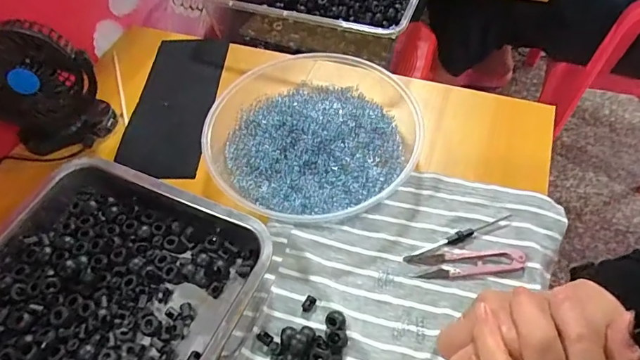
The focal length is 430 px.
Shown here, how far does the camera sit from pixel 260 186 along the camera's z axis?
1.463ft

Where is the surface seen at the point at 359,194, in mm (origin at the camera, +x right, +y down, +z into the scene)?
(40, 15, 434)

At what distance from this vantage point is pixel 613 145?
45.26 inches

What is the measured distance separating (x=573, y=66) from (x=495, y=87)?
0.45 metres

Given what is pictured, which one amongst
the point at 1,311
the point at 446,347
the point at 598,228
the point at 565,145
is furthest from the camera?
the point at 565,145

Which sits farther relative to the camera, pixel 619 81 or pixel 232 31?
pixel 619 81

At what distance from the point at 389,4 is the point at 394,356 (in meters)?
0.51

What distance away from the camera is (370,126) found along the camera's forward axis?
48.4 centimetres

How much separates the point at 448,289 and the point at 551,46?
676mm

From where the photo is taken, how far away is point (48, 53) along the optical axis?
18.38 inches

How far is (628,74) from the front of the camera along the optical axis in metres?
0.82

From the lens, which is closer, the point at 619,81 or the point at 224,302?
the point at 224,302

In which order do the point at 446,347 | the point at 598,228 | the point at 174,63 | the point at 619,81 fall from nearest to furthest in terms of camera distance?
the point at 446,347
the point at 174,63
the point at 619,81
the point at 598,228

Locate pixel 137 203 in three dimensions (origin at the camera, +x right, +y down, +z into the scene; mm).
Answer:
(-186, 24, 440)

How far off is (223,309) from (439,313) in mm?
190

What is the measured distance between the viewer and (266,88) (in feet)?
1.85

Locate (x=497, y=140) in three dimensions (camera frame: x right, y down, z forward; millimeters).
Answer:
(226, -51, 551)

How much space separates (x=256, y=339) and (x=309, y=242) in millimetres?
101

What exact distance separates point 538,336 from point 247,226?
0.797ft

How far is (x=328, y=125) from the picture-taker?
474mm

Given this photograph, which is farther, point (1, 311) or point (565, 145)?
point (565, 145)

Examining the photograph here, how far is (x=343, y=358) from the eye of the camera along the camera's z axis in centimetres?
35.9

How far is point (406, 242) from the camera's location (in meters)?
0.42
